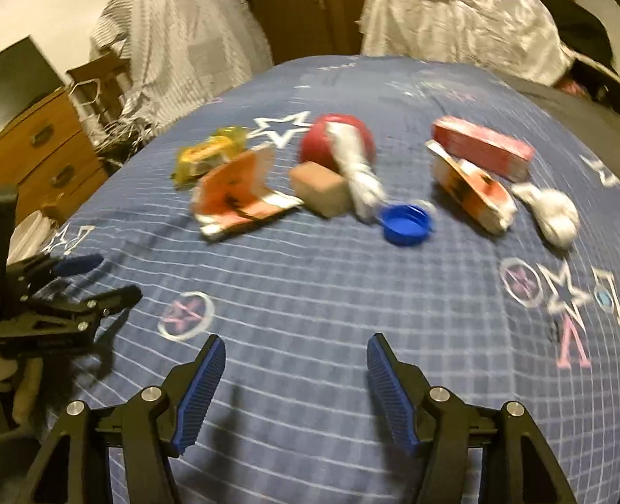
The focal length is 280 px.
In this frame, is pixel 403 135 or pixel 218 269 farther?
pixel 403 135

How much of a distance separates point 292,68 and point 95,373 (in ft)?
3.302

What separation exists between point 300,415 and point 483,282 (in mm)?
140

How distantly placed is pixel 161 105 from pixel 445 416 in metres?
1.426

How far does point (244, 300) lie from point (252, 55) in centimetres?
203.6

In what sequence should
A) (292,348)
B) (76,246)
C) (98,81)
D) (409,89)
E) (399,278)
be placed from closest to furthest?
(292,348) < (399,278) < (76,246) < (409,89) < (98,81)

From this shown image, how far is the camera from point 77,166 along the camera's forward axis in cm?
71.1

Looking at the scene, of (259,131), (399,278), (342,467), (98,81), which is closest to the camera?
(342,467)

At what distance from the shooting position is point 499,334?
0.134 metres

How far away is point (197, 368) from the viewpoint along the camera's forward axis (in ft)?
0.280

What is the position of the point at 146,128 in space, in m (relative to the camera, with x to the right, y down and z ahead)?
(-0.697, -0.551, 0.987)

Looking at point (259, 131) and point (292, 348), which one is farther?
point (259, 131)

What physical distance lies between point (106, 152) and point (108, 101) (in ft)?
1.402

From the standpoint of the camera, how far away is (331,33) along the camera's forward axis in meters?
1.870

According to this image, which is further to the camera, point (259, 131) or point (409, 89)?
point (409, 89)

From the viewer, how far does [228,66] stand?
1326 mm

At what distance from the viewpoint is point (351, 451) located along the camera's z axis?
10.1 centimetres

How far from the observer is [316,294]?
0.172 metres

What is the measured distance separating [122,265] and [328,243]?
18.4 centimetres

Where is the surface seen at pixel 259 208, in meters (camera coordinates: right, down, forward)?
(-0.042, -0.037, 0.233)

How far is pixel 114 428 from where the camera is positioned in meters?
0.055

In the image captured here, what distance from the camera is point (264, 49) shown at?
6.043 feet

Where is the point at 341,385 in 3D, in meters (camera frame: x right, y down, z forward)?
(0.016, 0.066, 0.129)
